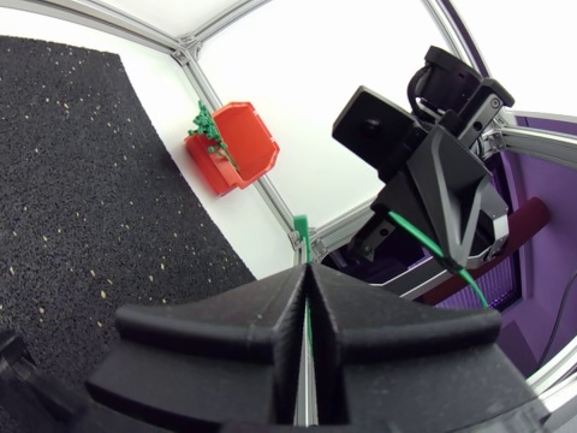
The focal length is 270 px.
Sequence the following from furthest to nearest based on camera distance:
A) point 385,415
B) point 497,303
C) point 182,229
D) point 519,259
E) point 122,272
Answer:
point 497,303, point 519,259, point 182,229, point 122,272, point 385,415

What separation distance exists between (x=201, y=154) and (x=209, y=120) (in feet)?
0.407

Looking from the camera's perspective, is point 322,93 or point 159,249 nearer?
point 159,249

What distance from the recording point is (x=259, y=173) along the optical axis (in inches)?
19.34

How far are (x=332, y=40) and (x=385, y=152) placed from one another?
64.7 centimetres

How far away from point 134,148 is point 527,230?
2974 millimetres

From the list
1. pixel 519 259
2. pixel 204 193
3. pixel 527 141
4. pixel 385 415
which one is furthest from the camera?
pixel 519 259

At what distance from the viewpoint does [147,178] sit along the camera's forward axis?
317 millimetres

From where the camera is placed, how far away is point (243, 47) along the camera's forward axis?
66.6cm

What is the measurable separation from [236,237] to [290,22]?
0.606 m

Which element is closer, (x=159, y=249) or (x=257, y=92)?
(x=159, y=249)

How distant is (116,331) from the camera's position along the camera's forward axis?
0.581ft

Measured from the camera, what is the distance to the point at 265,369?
0.125ft

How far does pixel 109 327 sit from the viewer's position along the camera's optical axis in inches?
6.81

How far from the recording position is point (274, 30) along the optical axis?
0.643 meters

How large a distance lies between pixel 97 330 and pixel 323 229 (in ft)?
2.334

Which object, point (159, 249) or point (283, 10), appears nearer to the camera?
point (159, 249)

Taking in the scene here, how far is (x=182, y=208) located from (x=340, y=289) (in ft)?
1.110

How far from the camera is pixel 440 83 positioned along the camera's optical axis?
0.608 ft

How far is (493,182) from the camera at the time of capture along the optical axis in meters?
2.326

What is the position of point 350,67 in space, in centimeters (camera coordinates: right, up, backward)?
(17.0, 41.7, -67.2)

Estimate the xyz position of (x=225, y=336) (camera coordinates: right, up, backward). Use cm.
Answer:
(-1.0, -1.9, -3.9)

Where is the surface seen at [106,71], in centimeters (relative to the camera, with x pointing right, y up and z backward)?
(-27.9, 20.8, -29.8)
